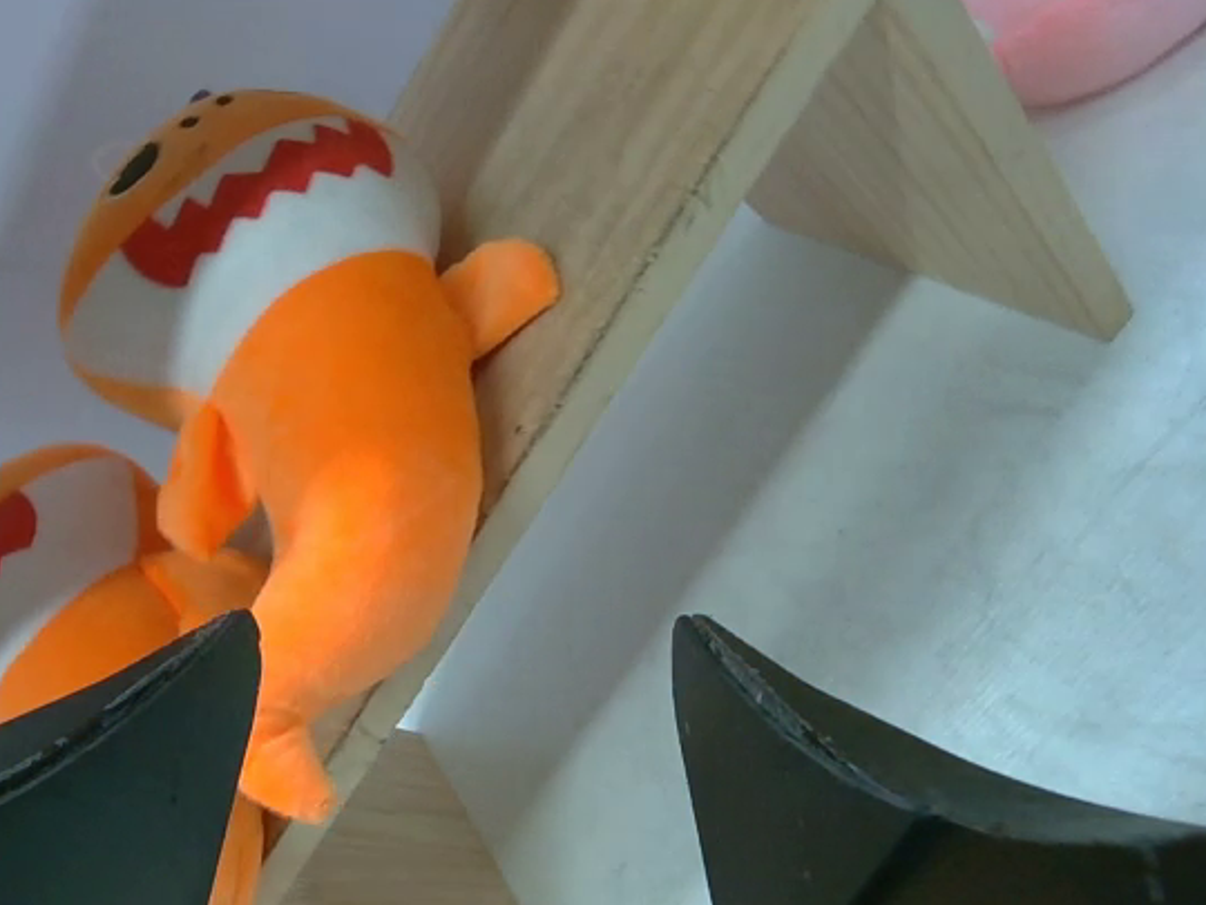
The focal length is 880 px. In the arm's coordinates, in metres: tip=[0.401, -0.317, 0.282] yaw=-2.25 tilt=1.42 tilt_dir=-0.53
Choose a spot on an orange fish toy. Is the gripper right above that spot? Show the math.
Orange fish toy: at (257, 298)
Spot straight below the gripper: (1002, 823)
Offset right in the image ≈ -0.064 m
Offset up in the image ≈ 0.102 m
Image right, in the arm's axes = (cos(yaw), sin(yaw)) = (cos(-2.25), sin(-2.25)) = (-0.628, -0.778)
Image up, in the arm's axes = (-sin(yaw), cos(yaw)) = (0.778, -0.628)
Move = offset right × image right + offset up × image up = -0.064 × (-0.628, -0.778) + 0.102 × (0.778, -0.628) = (0.120, -0.014) m
Goal = tip + move = (0.401, -0.317) + (0.120, -0.014) = (0.521, -0.331) m
Length of the move = √(0.120² + (-0.014)²) = 0.121 m
Lined up (within 0.02 m)? 0.121 ≥ 0.02, so no
